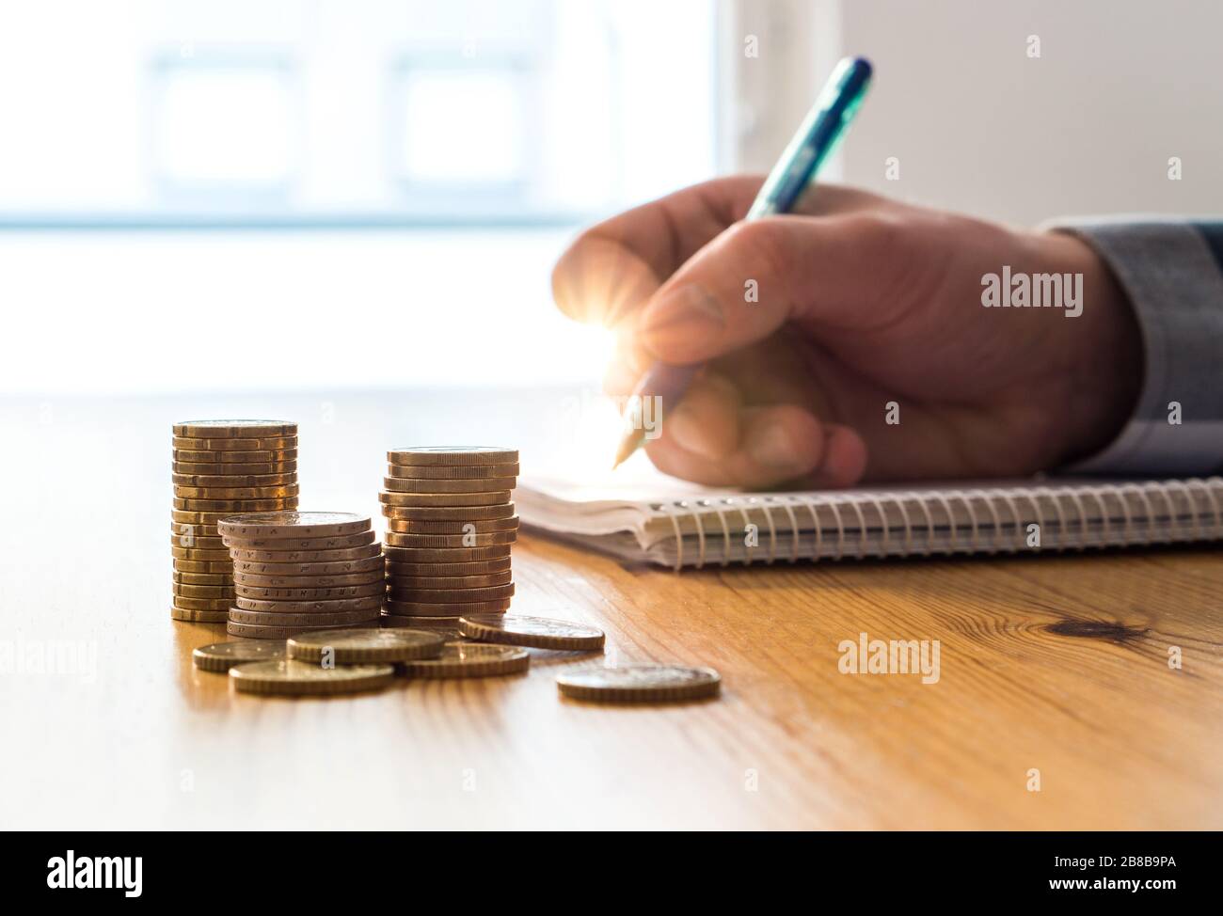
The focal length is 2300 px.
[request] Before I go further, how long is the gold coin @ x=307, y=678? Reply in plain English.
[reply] The span of the gold coin @ x=307, y=678 along its longest direction is 2.4 centimeters.
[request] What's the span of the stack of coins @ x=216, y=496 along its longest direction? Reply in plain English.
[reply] The estimated length of the stack of coins @ x=216, y=496 is 3.6 centimeters.
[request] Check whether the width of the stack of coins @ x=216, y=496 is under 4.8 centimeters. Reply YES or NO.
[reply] YES
